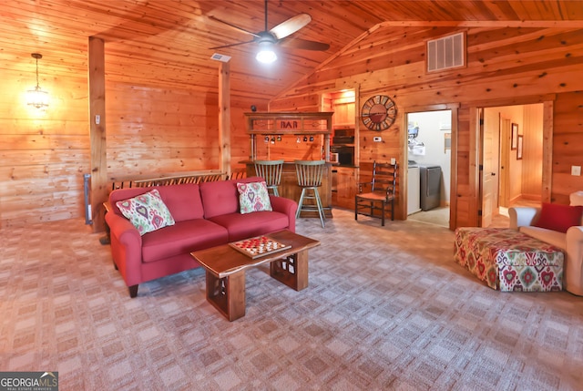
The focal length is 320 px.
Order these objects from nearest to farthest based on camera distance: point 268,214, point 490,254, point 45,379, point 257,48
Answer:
1. point 45,379
2. point 490,254
3. point 268,214
4. point 257,48

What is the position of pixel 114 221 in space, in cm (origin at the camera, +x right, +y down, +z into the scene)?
(-164, 24, 296)

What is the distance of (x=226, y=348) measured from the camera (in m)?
2.08

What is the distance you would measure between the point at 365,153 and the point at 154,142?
4214mm

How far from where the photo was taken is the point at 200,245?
3.13 meters

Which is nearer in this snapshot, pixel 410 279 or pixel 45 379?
pixel 45 379

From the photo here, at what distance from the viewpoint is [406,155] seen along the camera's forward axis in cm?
559

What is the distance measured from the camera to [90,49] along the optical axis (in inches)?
173

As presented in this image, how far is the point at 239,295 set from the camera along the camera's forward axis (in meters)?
2.41

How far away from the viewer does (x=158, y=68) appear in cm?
565

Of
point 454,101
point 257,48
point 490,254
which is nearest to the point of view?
point 490,254

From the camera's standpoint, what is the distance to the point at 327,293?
283cm

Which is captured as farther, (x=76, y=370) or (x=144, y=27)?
(x=144, y=27)

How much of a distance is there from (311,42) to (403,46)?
6.58 ft

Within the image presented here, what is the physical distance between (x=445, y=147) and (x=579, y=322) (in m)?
4.98

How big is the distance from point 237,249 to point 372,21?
187 inches

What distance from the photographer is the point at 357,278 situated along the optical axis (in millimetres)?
3154

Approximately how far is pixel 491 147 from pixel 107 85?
6.61m

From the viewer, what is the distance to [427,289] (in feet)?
9.55

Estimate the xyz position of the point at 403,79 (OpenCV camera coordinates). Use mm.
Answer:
(1868, -1937, 5359)

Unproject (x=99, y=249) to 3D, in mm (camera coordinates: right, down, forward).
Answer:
(-2426, 680, 4051)

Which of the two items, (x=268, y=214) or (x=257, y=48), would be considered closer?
(x=268, y=214)

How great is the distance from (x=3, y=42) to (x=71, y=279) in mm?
3449
